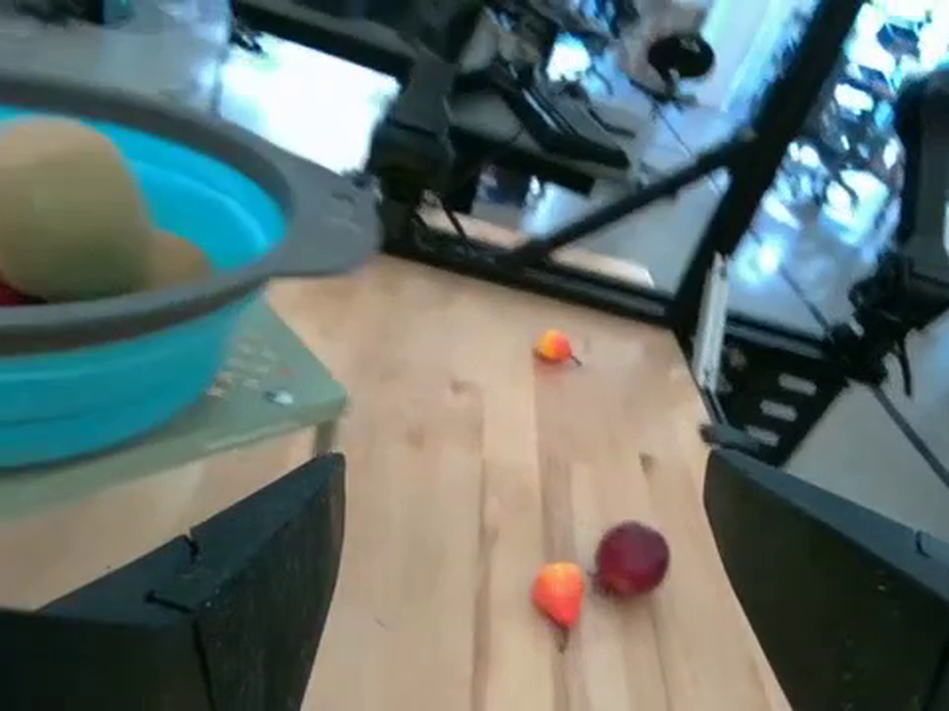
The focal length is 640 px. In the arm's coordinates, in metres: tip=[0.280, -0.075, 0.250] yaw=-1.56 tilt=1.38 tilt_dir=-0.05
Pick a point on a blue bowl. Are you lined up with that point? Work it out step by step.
Blue bowl: at (20, 386)
Spot straight below the gripper: below the picture
Offset right in the picture ≈ -0.114 m
Offset up in the picture ≈ 0.053 m
Picture right, in the arm's axes = (cos(yaw), sin(yaw)) = (cos(-1.56), sin(-1.56)) = (0.011, -1.000)
Picture up, in the arm's axes = (-sin(yaw), cos(yaw)) = (1.000, 0.011)
Move = offset right · picture right + offset up · picture up = -0.114 · (0.011, -1.000) + 0.053 · (1.000, 0.011) = (0.052, 0.115) m
New position = tip + move = (0.280, -0.075) + (0.052, 0.115) = (0.332, 0.040) m
Length of the move = √(0.052² + 0.115²) = 0.126 m
Lined up (within 0.02 m)? 0.126 ≥ 0.02, so no
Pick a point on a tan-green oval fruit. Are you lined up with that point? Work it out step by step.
Tan-green oval fruit: at (56, 210)
Spot straight below the gripper: below the picture
Offset right in the picture ≈ -0.124 m
Offset up in the picture ≈ 0.089 m
Picture right, in the arm's axes = (cos(yaw), sin(yaw)) = (cos(-1.56), sin(-1.56)) = (0.011, -1.000)
Picture up, in the arm's axes = (-sin(yaw), cos(yaw)) = (1.000, 0.011)
Move = offset right · picture right + offset up · picture up = -0.124 · (0.011, -1.000) + 0.089 · (1.000, 0.011) = (0.088, 0.125) m
New position = tip + move = (0.280, -0.075) + (0.088, 0.125) = (0.368, 0.050) m
Length of the move = √(0.088² + 0.125²) = 0.153 m
Lined up (within 0.02 m)? 0.153 ≥ 0.02, so no
